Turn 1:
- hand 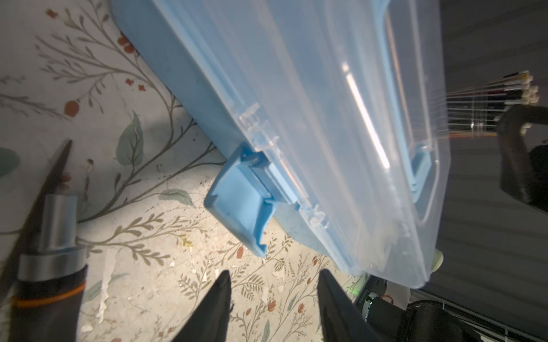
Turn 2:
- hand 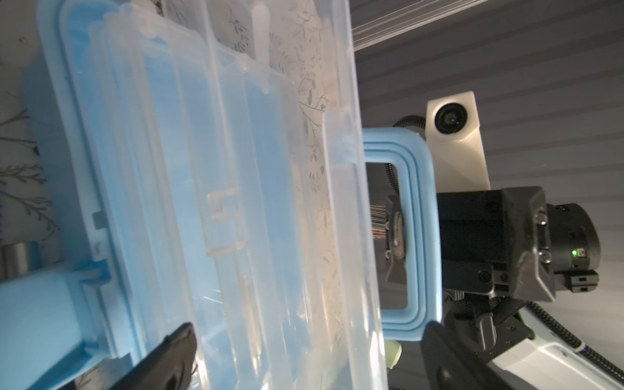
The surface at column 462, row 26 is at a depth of 57.3 cm.
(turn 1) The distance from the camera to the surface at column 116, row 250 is 12.1 cm.
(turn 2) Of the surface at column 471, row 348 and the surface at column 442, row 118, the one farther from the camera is the surface at column 471, row 348.
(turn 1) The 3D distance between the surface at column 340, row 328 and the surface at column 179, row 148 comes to 13.8 cm.
